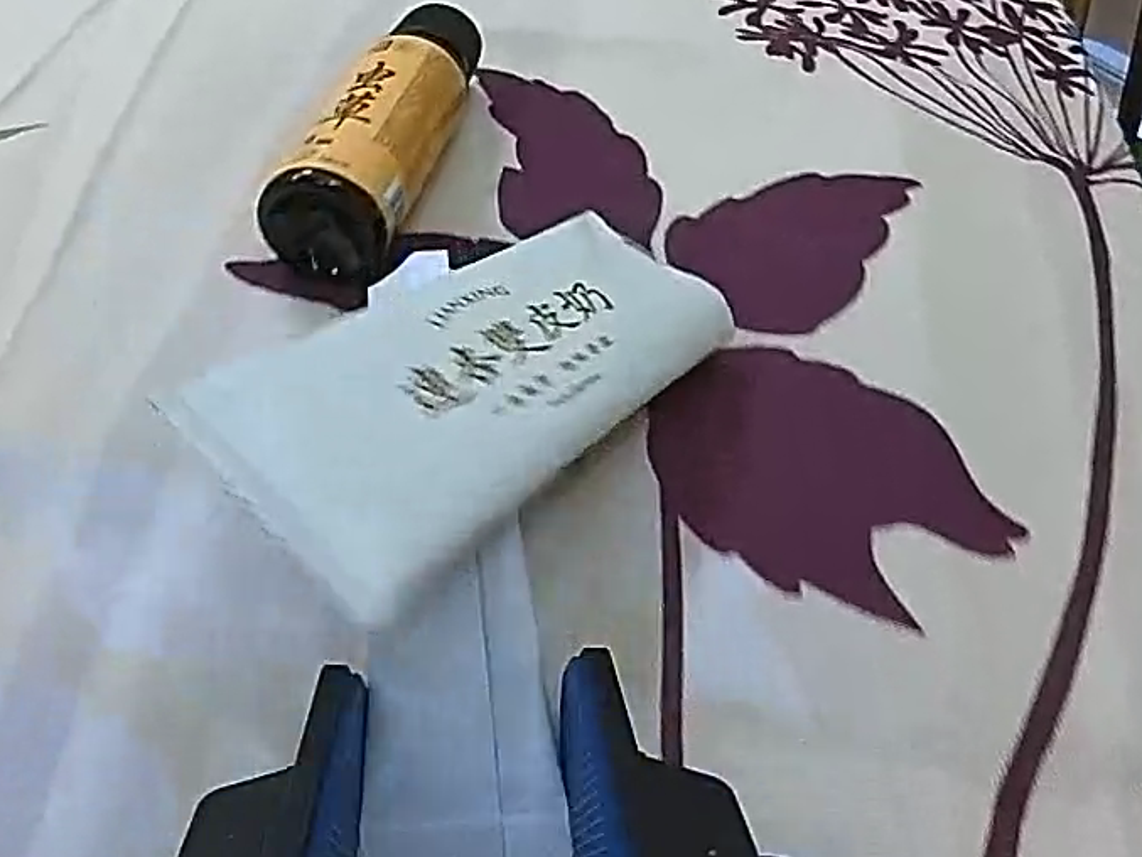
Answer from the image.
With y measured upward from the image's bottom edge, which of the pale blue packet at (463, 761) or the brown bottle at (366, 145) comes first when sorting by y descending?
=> the brown bottle
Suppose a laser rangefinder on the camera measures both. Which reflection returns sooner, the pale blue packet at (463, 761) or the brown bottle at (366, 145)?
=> the pale blue packet
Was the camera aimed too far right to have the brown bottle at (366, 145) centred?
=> yes
